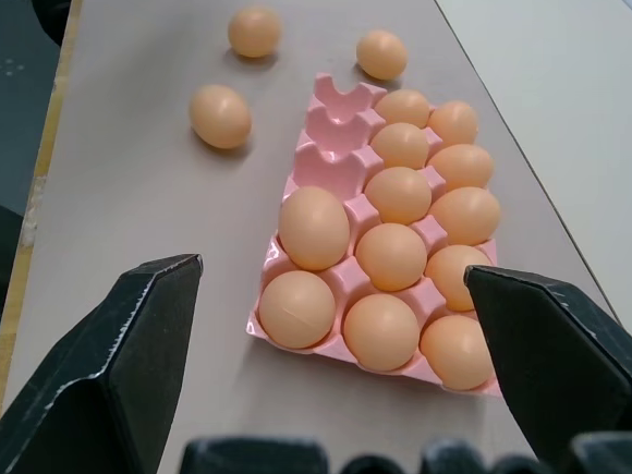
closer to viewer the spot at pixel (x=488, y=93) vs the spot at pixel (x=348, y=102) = spot at pixel (x=348, y=102)
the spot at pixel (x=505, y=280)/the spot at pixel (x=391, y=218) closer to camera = spot at pixel (x=505, y=280)
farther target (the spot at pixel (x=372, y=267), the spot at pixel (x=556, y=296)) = spot at pixel (x=372, y=267)
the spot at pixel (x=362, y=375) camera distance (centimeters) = 23.4
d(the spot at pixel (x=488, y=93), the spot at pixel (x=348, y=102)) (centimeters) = 17.1
